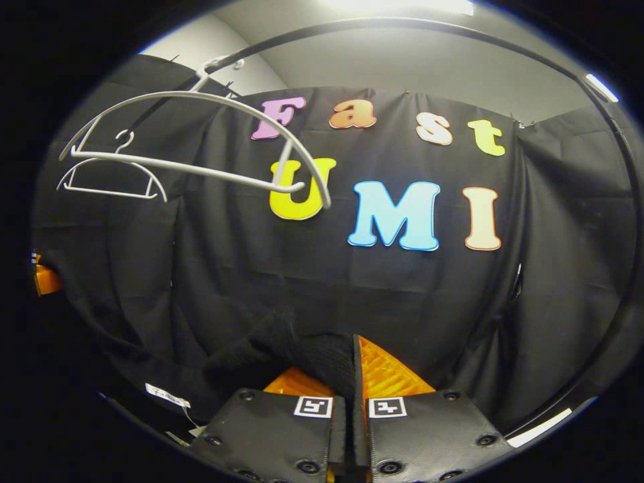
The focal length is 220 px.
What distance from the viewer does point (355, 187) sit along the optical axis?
0.828 m

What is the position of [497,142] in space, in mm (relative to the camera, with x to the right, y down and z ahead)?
(834, -572, 684)

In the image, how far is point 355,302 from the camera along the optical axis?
777 mm

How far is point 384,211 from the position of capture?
2.582ft

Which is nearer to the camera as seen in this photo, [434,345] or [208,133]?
[434,345]

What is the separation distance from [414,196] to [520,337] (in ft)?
2.492

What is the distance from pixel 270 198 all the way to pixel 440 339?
0.981 meters

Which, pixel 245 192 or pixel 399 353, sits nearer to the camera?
pixel 399 353

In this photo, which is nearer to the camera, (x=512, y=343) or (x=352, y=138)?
(x=512, y=343)

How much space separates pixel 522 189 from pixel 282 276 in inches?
45.30

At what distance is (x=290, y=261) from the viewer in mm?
846

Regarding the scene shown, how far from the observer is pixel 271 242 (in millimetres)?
873

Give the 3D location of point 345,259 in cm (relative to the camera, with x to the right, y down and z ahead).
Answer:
(8.6, 7.6, 80.1)

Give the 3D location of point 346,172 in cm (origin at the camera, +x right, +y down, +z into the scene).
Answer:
(9.5, -32.7, 84.7)

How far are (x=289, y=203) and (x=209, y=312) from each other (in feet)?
2.191

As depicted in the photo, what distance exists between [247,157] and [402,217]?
0.797 m

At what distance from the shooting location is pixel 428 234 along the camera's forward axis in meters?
0.734

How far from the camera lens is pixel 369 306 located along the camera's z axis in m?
0.764

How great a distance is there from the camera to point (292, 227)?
859 mm

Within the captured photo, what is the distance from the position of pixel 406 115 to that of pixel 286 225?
82.7 cm

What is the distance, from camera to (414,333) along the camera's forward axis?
2.345ft
